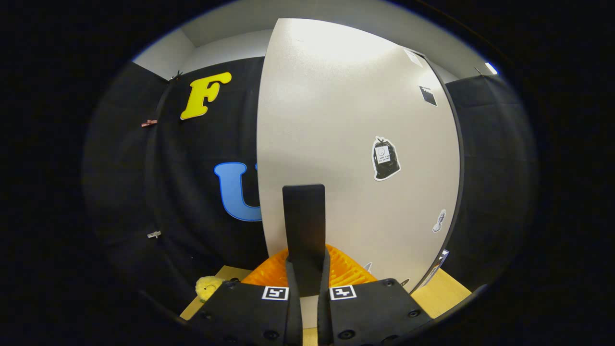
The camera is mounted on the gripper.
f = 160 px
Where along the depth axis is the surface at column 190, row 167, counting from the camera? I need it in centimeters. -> 60.7
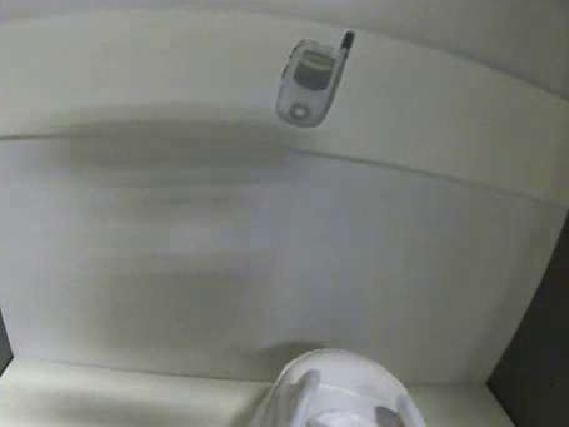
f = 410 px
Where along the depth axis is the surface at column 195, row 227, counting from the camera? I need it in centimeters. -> 19.6
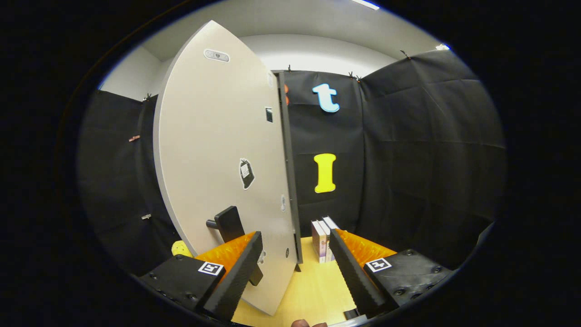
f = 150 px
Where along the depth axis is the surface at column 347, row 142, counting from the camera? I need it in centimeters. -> 104.6
